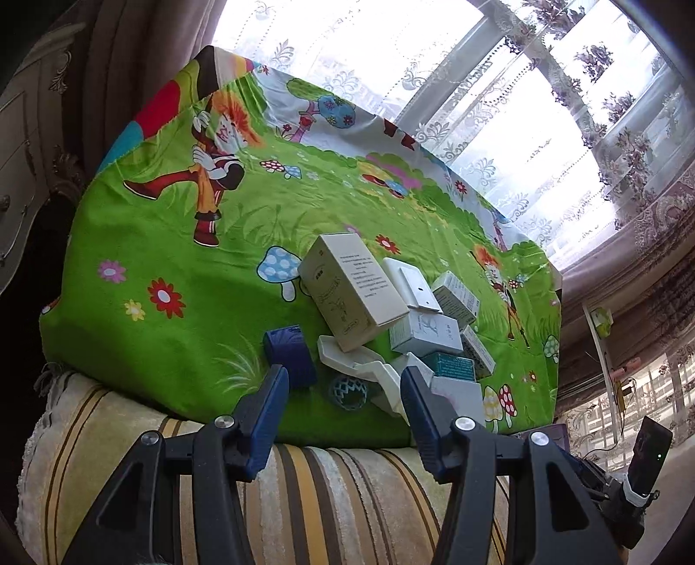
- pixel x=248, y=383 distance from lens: 190 millimeters
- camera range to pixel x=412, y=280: 303 millimeters
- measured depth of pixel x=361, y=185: 431 millimeters
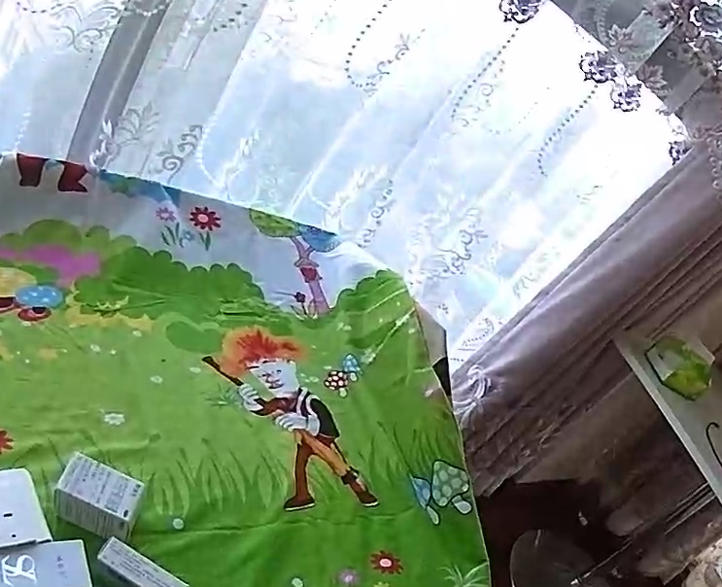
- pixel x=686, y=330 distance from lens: 1213 millimeters
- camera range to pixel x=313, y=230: 916 millimeters
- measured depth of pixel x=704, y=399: 1234 millimeters
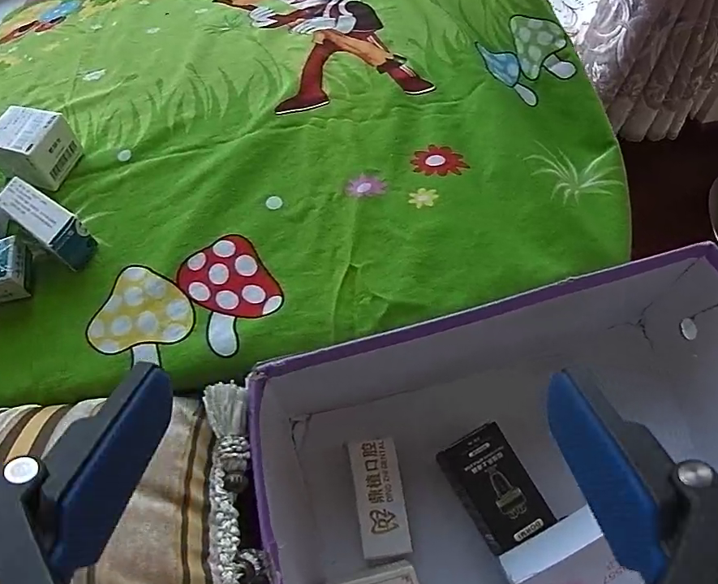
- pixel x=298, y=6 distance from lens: 408 millimeters
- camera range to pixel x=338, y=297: 265 millimeters
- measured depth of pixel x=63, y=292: 265 millimeters
